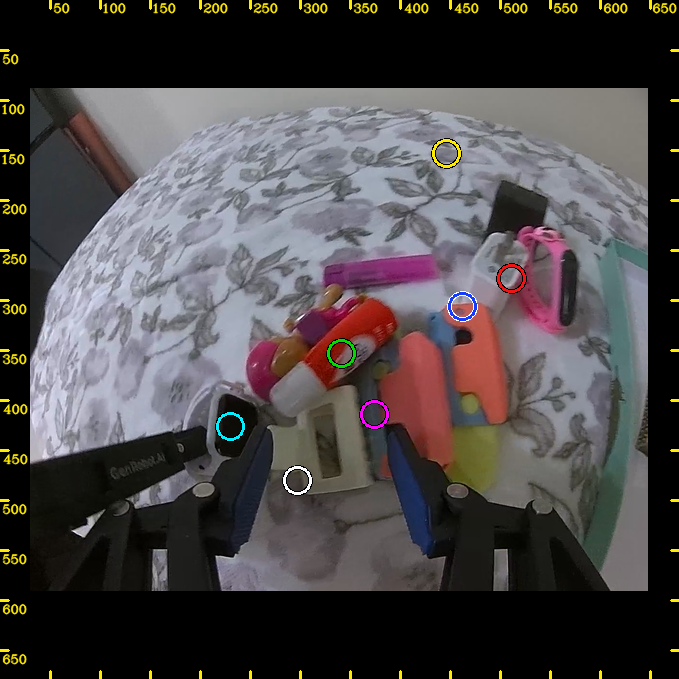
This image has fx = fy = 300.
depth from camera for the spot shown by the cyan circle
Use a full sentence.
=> From where the picture was taken, the spot shown by the cyan circle is about 15.3 cm away.
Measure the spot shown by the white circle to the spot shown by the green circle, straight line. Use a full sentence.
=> The Euclidean distance from the spot shown by the white circle to the spot shown by the green circle measures 8.1 cm.
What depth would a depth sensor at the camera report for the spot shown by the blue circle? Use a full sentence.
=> The spot shown by the blue circle has a depth from the camera of 16.2 cm.
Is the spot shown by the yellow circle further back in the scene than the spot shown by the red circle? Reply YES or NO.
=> YES
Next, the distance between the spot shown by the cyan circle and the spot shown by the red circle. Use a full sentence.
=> The spot shown by the red circle lies at a distance from the spot shown by the cyan circle of about 17.7 cm.
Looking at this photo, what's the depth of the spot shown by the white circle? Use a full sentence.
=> The depth of the spot shown by the white circle is 15.8 cm.
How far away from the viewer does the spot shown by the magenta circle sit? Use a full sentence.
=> The depth of the spot shown by the magenta circle is 14.9 cm.
